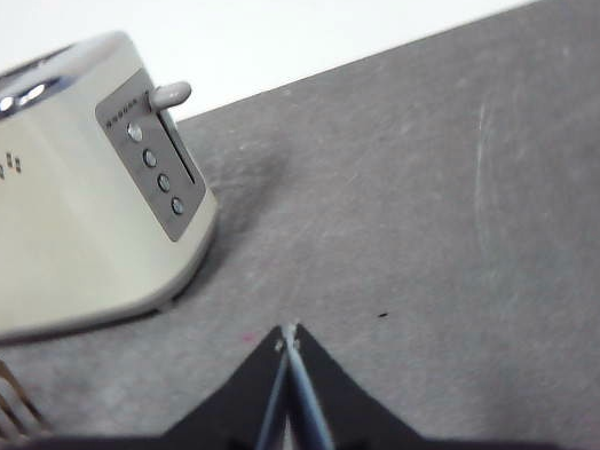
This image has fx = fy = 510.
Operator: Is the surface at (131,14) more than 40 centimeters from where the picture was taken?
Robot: yes
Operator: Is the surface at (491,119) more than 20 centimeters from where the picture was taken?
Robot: yes
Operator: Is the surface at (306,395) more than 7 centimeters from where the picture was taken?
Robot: yes
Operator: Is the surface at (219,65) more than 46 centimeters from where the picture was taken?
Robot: yes
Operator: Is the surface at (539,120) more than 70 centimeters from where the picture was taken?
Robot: no
